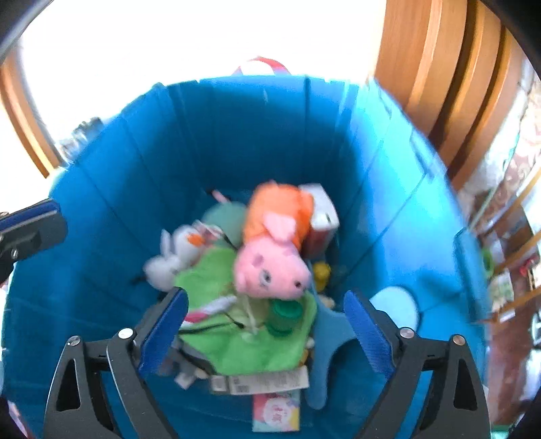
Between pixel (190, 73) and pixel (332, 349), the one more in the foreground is pixel (332, 349).
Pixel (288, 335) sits 25.0 centimeters from the camera.
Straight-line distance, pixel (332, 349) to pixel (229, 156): 40.7 centimeters.
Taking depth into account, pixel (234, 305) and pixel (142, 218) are 20.0 centimeters apart.
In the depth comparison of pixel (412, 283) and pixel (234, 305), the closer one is pixel (412, 283).
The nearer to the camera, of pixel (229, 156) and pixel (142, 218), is pixel (142, 218).
